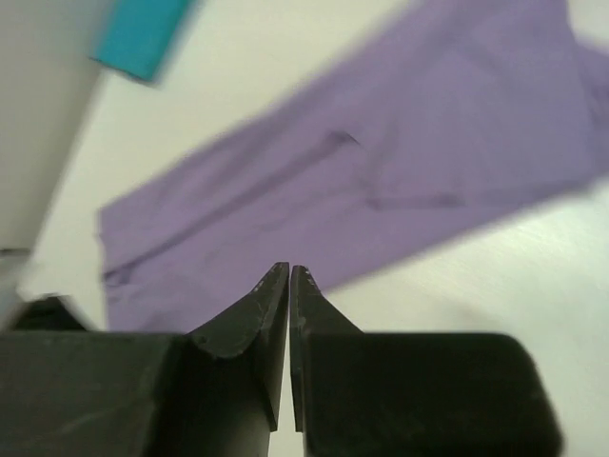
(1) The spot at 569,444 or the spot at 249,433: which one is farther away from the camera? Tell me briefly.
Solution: Looks like the spot at 569,444.
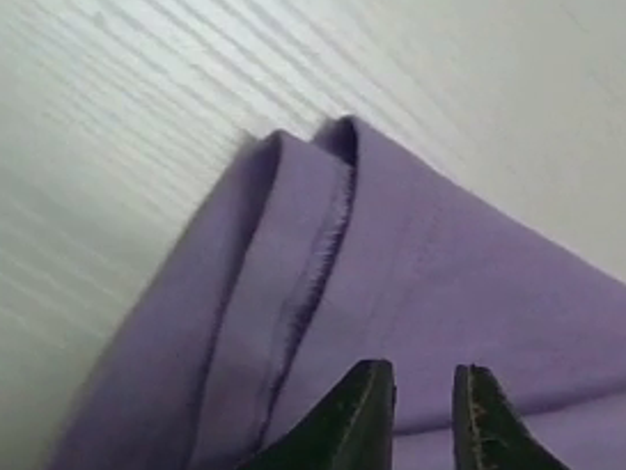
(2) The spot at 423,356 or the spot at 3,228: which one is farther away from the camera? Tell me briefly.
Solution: Looks like the spot at 423,356.
